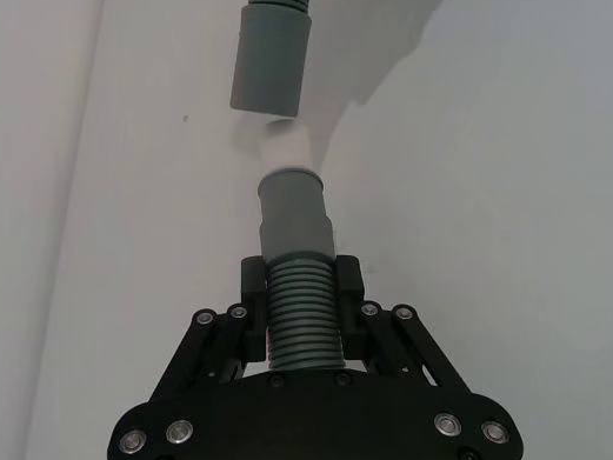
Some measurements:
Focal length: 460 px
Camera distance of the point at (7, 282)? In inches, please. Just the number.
17.8
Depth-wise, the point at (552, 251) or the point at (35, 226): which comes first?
point at (552, 251)
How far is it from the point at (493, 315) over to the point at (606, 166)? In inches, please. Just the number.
2.7
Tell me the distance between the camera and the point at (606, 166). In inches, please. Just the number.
6.9
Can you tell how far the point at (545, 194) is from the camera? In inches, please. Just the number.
7.2
